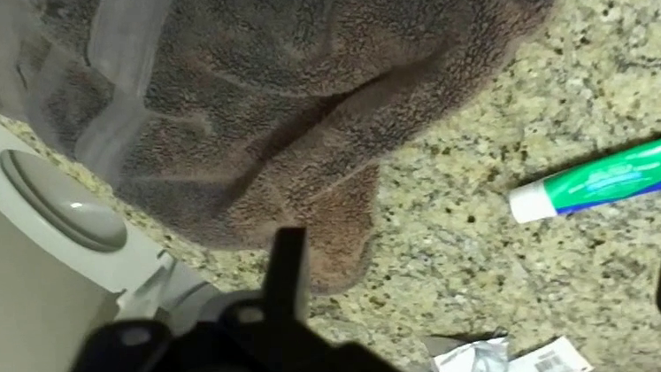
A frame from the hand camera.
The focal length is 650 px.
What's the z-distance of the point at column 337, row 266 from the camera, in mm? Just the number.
447
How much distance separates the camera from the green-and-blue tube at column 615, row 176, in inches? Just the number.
15
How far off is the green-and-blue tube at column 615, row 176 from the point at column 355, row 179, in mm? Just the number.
159
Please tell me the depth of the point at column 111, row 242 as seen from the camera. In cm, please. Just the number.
145
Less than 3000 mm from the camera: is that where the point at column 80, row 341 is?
Yep.
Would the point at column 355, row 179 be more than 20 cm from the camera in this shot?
Yep.
